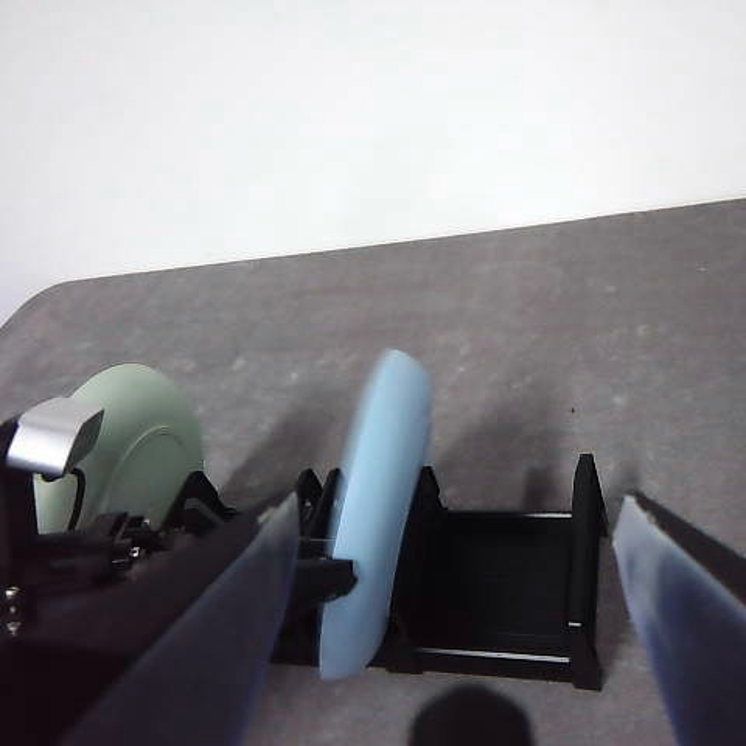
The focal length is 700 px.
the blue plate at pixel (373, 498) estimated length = 179 mm
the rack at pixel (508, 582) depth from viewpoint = 482 mm
